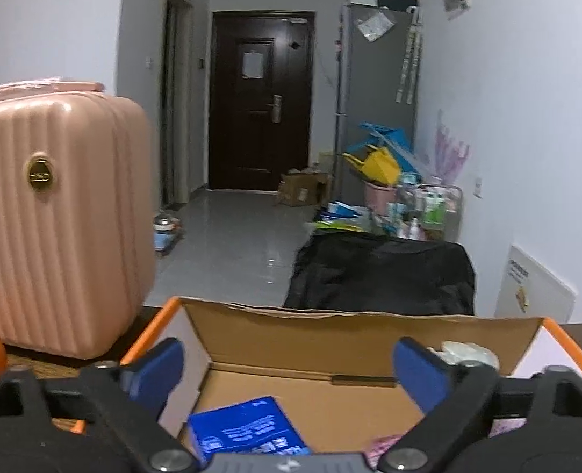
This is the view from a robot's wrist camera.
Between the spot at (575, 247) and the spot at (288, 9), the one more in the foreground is the spot at (575, 247).
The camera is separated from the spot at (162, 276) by 242.5 centimetres.
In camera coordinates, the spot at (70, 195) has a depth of 26.9 centimetres.
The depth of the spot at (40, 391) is 7.6 centimetres.
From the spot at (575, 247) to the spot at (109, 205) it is 112.7 centimetres.
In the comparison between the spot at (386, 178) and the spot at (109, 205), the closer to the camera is the spot at (109, 205).
